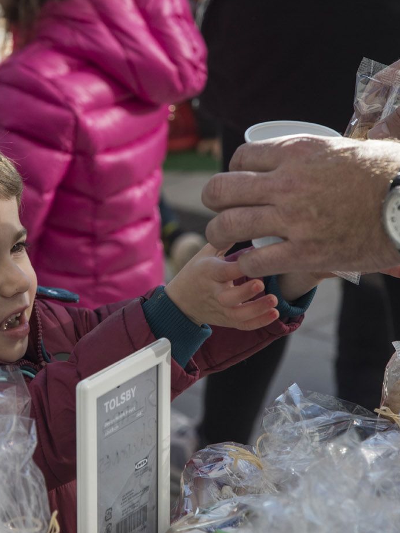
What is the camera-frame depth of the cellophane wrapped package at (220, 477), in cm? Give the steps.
Edge pixels: (171, 517), (270, 485)
Physical size across the line of sight: about 7.9 cm
Apparent size = sqrt((270 - 171)^2 + (517 - 485)^2) = 104 px
Focal length: about 2370 px
Distance = focal length * physical size / apparent size = 2370 * 7.9 / 104 = 180.0 cm
